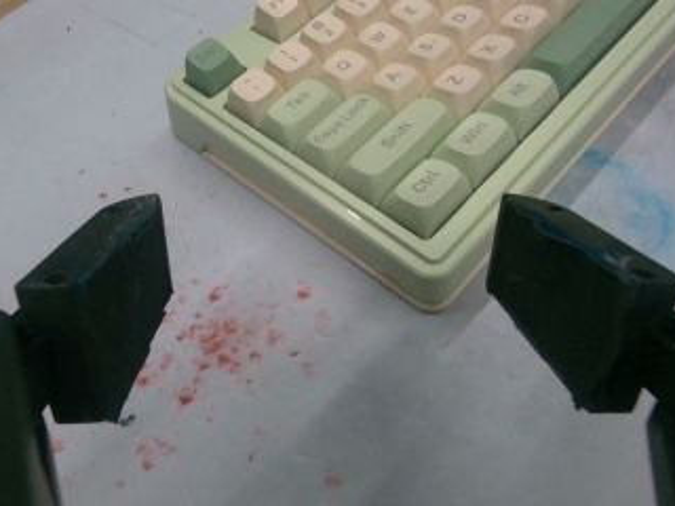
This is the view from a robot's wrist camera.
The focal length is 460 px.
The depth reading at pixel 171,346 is 15 cm.
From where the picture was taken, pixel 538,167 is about 14 cm away.
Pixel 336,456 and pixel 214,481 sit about 4 cm from each other.
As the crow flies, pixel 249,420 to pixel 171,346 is 4 cm.
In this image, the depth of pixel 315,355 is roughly 14 cm.
